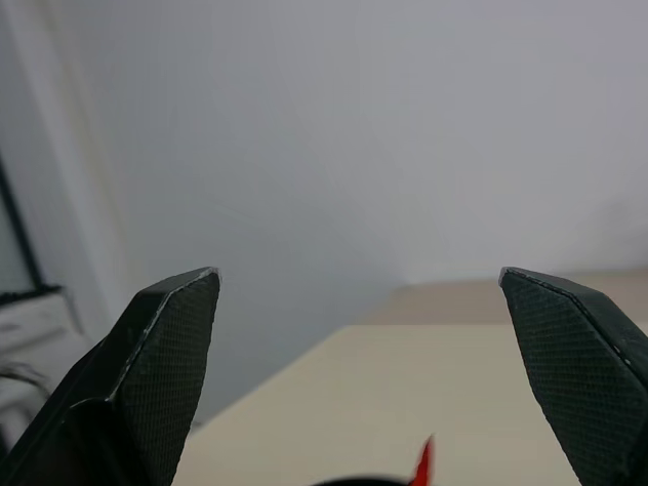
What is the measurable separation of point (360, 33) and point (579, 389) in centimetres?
80.9

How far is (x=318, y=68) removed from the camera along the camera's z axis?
79.9 centimetres

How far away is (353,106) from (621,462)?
31.08 inches

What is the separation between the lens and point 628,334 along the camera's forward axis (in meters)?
0.064

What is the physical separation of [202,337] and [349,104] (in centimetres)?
76.6

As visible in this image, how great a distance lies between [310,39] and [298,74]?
6.9 cm

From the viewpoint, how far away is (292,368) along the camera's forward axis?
0.580 m

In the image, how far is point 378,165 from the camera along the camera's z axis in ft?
2.610

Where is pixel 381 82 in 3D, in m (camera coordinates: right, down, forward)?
(0.110, -0.305, 0.762)

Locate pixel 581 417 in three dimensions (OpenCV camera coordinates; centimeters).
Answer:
(4.6, 3.1, 7.0)

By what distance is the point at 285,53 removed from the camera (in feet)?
2.682

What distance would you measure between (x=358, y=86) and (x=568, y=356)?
0.776 m

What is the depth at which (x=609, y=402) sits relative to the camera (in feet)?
0.206

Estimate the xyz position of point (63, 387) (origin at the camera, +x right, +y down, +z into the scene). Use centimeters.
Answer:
(-3.8, 2.1, 5.8)

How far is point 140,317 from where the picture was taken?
6.8cm

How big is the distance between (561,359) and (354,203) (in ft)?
2.515

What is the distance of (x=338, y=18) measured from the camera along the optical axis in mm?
768

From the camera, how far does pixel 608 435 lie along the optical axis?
6.3 centimetres
